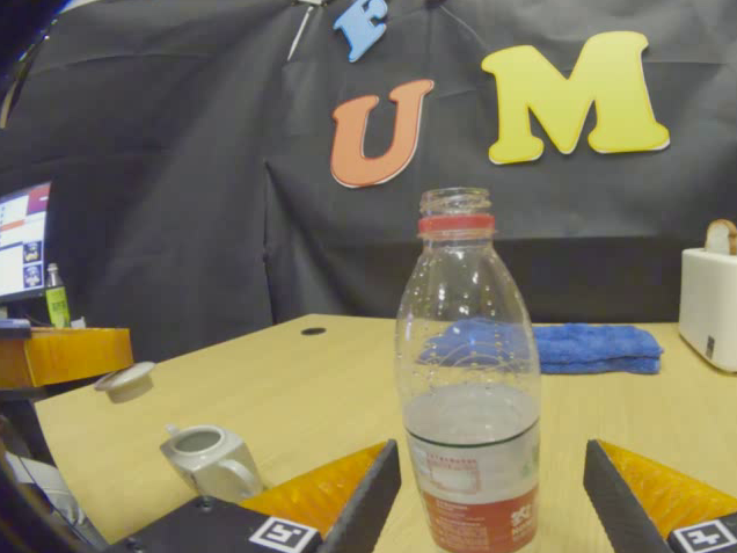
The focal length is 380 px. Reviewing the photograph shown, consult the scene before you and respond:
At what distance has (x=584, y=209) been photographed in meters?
0.606

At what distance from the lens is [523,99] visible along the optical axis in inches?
26.00

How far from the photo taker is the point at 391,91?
0.886 metres

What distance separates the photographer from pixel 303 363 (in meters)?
0.616

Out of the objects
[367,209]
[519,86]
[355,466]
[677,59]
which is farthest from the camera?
[367,209]

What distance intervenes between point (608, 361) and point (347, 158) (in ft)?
2.754

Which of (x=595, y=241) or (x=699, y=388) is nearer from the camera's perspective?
(x=699, y=388)

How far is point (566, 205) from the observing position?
0.628 meters

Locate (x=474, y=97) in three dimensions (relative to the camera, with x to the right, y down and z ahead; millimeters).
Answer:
(200, -452, 737)

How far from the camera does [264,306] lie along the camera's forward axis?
3.817 feet

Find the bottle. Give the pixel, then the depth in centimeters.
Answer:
(472, 404), 13.3 centimeters

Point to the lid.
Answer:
[126,380]

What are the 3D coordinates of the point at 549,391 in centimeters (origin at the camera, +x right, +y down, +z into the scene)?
(20.0, 14.7, 37.7)

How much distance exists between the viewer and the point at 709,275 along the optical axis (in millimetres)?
341

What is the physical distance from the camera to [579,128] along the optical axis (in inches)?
23.32

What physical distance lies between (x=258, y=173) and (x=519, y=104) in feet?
2.673

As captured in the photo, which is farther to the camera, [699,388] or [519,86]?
[519,86]

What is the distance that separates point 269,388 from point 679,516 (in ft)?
1.716

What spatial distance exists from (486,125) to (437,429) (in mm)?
761

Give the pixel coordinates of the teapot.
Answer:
(211,461)
